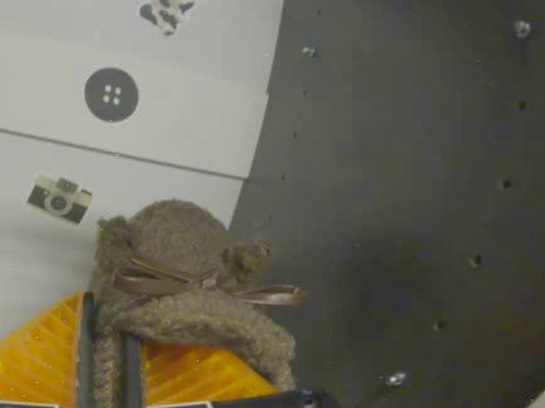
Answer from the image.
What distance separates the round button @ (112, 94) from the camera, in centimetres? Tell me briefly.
The distance between the lens and the round button @ (112, 94) is 25.9 centimetres.

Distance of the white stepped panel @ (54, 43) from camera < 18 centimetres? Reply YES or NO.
NO

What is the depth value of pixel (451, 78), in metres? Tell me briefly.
In this image, the depth of pixel (451, 78) is roughly 0.160 metres.

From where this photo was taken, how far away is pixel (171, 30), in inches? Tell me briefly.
From the lens, pixel (171, 30) is about 10.5 inches away.

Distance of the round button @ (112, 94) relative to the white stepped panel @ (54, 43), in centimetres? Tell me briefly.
Going straight from the white stepped panel @ (54, 43) to the round button @ (112, 94) covers 5.9 centimetres.

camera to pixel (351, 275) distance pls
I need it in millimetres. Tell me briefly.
From where the picture was taken, pixel (351, 275) is about 200 millimetres away.

